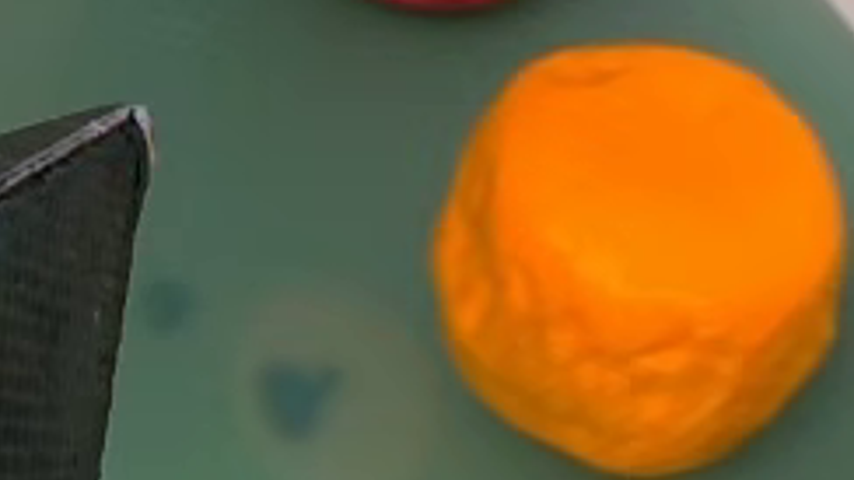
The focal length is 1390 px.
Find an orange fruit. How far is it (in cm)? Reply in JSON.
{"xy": [638, 243], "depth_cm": 21.3}
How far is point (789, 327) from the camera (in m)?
0.22
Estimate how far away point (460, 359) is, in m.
0.24
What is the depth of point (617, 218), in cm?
21.5
